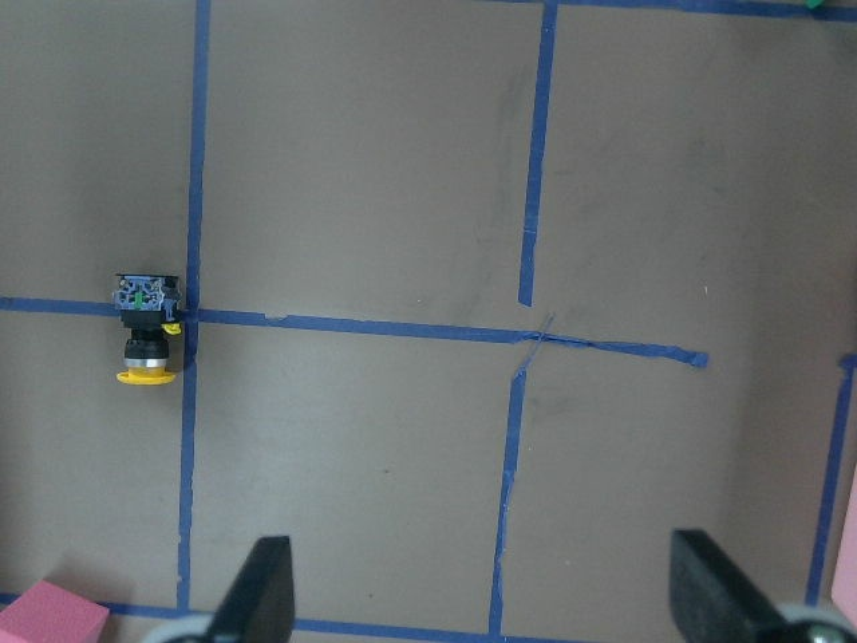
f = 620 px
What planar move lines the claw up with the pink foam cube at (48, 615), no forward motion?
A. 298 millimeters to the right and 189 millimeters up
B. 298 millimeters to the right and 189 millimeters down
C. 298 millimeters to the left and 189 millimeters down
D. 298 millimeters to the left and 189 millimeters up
C
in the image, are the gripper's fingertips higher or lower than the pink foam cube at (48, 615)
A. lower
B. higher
B
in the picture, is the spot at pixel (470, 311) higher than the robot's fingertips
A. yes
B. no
A
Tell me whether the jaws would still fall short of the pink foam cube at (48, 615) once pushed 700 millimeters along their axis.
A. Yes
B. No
B
